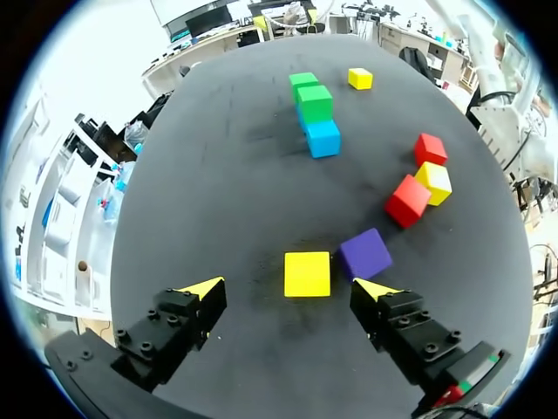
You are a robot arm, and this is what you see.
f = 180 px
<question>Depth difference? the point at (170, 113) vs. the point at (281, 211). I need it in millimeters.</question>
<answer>approx. 142 mm</answer>
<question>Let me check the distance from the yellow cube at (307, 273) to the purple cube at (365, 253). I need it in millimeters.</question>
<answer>approx. 42 mm</answer>
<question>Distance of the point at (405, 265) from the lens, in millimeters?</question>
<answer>approx. 133 mm</answer>
